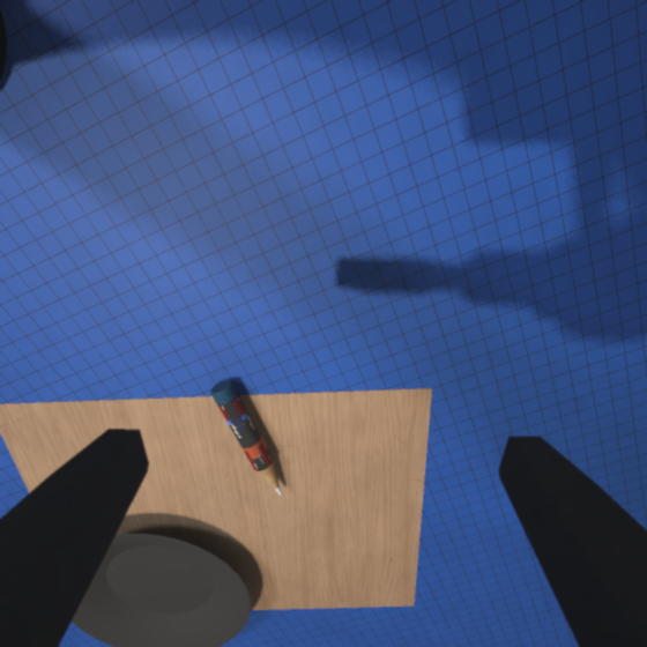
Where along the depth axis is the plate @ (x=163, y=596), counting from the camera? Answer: approximately 36.5 centimetres
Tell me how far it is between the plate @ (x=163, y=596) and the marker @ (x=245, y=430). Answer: approximately 22.9 centimetres
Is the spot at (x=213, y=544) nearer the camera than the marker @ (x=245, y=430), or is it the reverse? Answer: the marker @ (x=245, y=430)
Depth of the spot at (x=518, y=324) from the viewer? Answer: approximately 25.5 centimetres
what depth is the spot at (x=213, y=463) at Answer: approximately 30.3 centimetres
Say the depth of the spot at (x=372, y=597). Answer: approximately 37.1 centimetres
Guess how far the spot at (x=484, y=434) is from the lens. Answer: approximately 29.2 centimetres
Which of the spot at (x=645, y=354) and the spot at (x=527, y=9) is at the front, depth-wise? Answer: the spot at (x=527, y=9)
